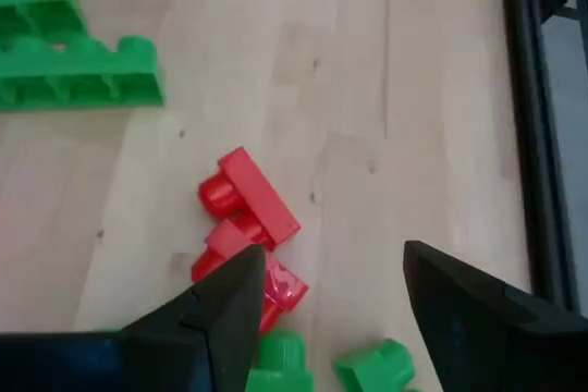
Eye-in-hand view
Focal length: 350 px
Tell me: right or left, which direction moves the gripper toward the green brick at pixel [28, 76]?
left
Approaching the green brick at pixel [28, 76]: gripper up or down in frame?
up
